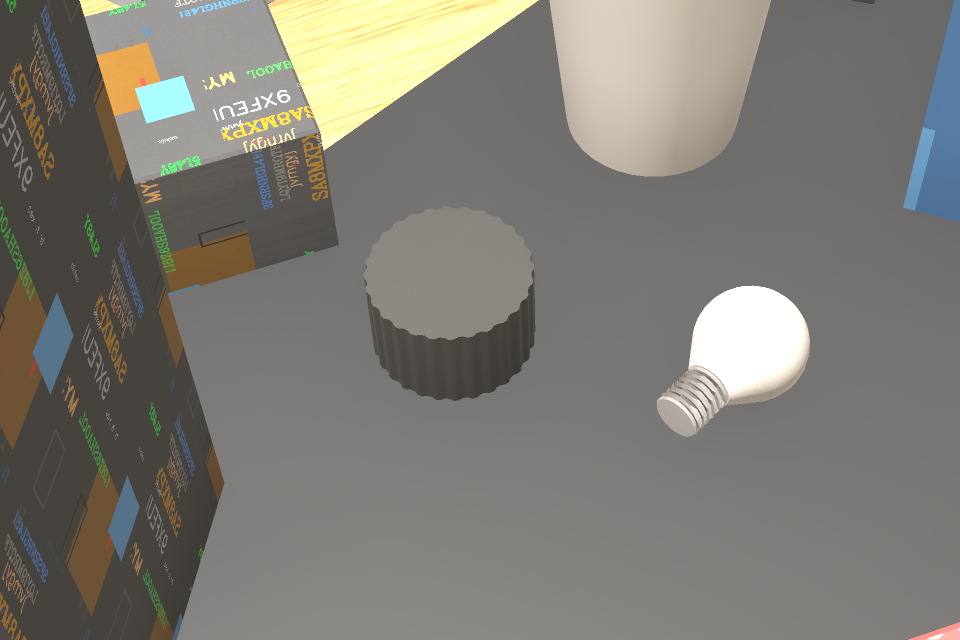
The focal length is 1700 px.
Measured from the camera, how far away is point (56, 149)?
0.897ft

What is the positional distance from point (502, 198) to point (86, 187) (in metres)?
0.174

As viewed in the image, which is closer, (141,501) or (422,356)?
(141,501)

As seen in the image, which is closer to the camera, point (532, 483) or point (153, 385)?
point (153, 385)

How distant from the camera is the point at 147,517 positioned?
0.342 m

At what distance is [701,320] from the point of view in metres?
0.394

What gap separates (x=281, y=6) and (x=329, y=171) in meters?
0.070

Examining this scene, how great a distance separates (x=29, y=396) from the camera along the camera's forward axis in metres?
0.274

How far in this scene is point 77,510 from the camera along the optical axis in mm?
302

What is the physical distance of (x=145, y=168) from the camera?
0.397 m

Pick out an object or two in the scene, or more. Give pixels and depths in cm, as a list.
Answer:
- bulb [737,357]: 38.5 cm

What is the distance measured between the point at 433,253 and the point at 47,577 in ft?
0.466

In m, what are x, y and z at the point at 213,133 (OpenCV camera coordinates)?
(-0.063, -0.044, 0.403)

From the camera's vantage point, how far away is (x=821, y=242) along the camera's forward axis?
0.433 m

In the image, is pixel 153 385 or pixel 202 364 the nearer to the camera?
pixel 153 385

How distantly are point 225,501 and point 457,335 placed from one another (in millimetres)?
66

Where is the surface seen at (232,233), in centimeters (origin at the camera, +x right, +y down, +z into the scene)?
(-6.1, -2.1, 42.0)

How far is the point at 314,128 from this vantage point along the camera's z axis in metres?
0.403
